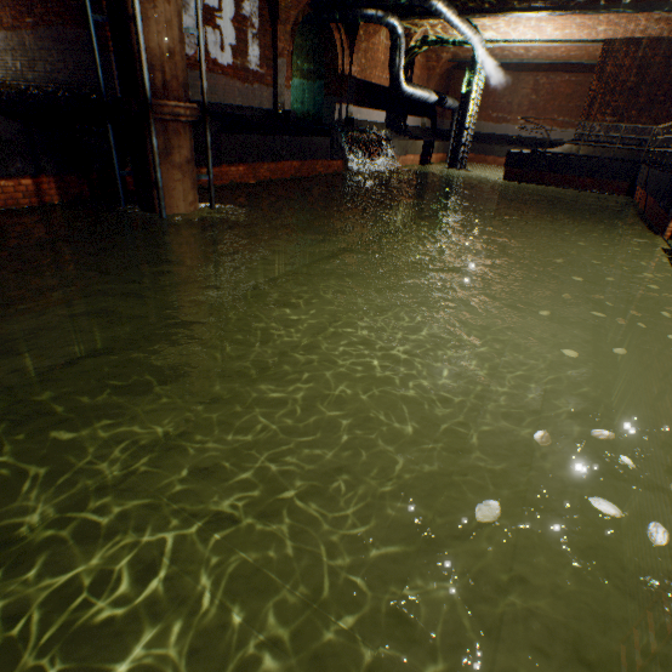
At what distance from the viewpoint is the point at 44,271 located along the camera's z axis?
7.09 meters

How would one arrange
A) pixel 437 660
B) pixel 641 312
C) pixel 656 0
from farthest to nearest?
pixel 656 0
pixel 641 312
pixel 437 660

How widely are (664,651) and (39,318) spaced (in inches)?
385

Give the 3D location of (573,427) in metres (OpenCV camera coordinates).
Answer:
(4.85, 1.86, 7.85)

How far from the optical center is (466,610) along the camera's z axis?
5.09m

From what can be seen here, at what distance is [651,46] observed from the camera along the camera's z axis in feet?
48.2

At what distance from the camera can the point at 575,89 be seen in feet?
78.0

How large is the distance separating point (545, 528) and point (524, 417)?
9.79 ft

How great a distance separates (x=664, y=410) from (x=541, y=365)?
527 centimetres

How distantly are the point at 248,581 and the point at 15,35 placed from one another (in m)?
16.0

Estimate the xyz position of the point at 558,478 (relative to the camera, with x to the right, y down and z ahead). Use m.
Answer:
(3.89, 2.47, 6.74)

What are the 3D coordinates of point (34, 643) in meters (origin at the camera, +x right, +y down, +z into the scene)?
(-3.60, 3.68, 4.87)

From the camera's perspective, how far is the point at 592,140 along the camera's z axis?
55.0 feet

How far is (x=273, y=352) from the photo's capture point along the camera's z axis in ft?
34.0

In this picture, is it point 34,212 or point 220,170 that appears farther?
point 220,170

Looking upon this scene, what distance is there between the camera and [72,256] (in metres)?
7.41

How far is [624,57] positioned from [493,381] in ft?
51.5

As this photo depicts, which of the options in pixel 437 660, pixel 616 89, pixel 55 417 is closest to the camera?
pixel 437 660

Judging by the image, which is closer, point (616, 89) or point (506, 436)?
point (506, 436)

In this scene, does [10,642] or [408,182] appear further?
[408,182]

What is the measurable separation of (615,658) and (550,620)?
76 cm

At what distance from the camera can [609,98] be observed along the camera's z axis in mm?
15929

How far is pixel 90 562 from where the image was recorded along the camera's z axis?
224 inches
